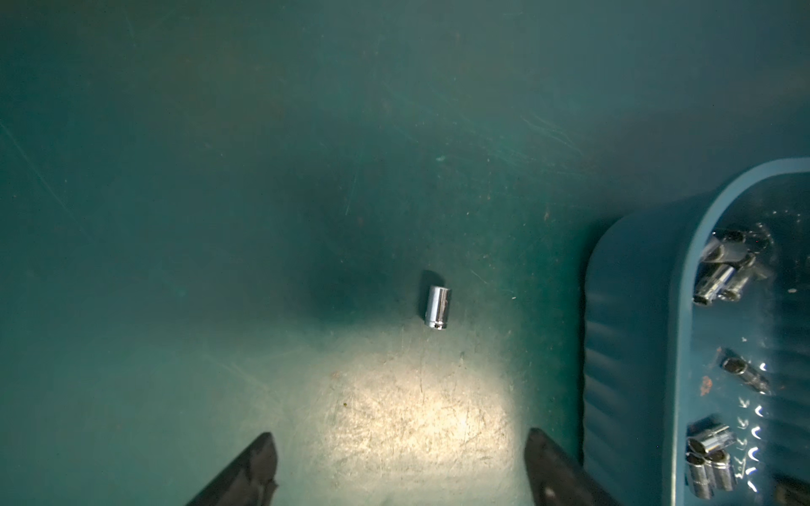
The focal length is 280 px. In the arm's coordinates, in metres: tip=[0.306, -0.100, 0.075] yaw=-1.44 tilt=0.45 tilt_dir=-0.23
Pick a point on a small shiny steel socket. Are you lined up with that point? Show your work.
Small shiny steel socket: pixel (440, 294)
Going straight down, the gripper lands at: (383, 355)
Gap right in the image ≈ 0.029 m
Gap up in the image ≈ 0.031 m
Image right, in the arm's axes = (cos(yaw), sin(yaw)) = (cos(-1.44), sin(-1.44)) = (0.130, -0.991)
Image up, in the arm's axes = (-sin(yaw), cos(yaw)) = (0.991, 0.130)
Move = gap right × image right + gap up × image up = 0.029 × (0.130, -0.991) + 0.031 × (0.991, 0.130) = (0.034, -0.025) m
New position = tip + move = (0.306, -0.100) + (0.034, -0.025) = (0.340, -0.125) m
Length of the move = √(0.034² + (-0.025)²) = 0.042 m
Lined up (within 0.02 m)? 0.042 ≥ 0.02, so no
